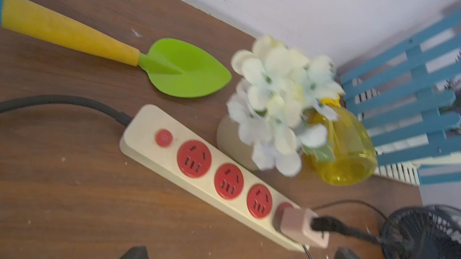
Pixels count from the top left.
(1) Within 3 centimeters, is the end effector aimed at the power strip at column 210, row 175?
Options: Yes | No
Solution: No
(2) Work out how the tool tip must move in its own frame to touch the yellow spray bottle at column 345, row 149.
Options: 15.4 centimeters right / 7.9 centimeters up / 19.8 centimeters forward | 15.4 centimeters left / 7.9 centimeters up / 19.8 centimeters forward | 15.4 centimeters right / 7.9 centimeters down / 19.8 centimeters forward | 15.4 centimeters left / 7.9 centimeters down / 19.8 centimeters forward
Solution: 15.4 centimeters right / 7.9 centimeters down / 19.8 centimeters forward
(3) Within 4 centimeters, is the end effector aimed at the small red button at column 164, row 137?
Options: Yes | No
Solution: No
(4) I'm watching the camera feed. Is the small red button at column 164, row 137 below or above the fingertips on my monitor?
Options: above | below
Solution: above
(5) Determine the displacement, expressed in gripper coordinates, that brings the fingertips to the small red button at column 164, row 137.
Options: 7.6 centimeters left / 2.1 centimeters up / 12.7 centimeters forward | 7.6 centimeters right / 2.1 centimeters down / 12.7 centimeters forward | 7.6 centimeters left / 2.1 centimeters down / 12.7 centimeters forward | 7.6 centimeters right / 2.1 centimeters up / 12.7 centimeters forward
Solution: 7.6 centimeters left / 2.1 centimeters down / 12.7 centimeters forward
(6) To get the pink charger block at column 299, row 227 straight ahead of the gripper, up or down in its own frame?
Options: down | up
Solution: down
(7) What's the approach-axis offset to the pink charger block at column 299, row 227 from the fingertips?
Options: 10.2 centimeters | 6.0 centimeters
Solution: 10.2 centimeters
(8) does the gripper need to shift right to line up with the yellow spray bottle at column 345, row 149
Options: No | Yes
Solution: Yes
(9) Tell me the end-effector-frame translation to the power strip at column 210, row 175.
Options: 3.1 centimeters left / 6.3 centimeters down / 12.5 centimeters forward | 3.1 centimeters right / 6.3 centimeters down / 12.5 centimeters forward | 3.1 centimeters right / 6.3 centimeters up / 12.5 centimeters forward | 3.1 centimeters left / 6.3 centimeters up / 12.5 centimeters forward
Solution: 3.1 centimeters left / 6.3 centimeters down / 12.5 centimeters forward
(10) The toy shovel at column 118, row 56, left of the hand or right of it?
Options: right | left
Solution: left
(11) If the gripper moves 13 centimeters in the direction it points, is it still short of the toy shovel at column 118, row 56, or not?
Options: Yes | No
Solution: Yes
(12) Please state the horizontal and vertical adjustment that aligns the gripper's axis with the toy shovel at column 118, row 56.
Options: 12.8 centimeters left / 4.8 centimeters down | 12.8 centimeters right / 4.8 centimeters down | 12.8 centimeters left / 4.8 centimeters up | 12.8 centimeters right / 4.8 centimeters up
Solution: 12.8 centimeters left / 4.8 centimeters up
